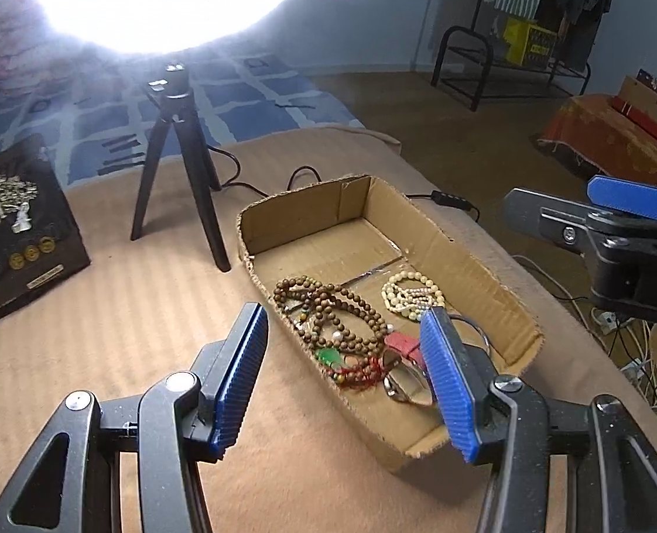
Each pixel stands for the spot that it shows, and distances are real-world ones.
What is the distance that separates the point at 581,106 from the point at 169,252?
5.234ft

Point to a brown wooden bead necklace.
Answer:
(335,315)

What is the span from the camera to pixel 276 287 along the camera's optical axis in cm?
34.0

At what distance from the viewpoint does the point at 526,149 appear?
139.0 cm

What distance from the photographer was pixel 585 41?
1540 millimetres

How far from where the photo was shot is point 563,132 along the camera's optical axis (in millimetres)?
1265

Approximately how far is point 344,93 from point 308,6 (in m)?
0.470

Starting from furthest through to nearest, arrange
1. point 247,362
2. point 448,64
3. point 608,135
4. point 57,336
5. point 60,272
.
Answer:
point 448,64
point 608,135
point 60,272
point 57,336
point 247,362

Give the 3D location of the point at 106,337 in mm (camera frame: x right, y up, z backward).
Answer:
(-204, -72, -285)

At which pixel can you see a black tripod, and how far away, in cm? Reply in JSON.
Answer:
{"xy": [195, 169], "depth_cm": 31.2}

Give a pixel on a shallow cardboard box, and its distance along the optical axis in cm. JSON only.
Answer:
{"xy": [487, 274], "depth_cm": 31.0}

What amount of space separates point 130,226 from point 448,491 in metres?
0.422

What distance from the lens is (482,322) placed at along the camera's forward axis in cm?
32.6

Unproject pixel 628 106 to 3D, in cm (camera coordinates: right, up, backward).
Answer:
(143.7, 70.8, -114.4)

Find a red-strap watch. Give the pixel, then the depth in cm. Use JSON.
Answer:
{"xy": [402, 344], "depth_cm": 25.5}

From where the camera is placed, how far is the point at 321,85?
156.7cm

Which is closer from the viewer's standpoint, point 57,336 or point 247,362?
point 247,362

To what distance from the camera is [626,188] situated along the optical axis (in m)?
0.148

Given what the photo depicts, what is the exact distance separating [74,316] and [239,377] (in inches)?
11.99

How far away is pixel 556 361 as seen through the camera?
0.321 metres

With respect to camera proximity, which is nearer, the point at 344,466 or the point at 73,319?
the point at 344,466

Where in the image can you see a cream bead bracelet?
[411, 294]
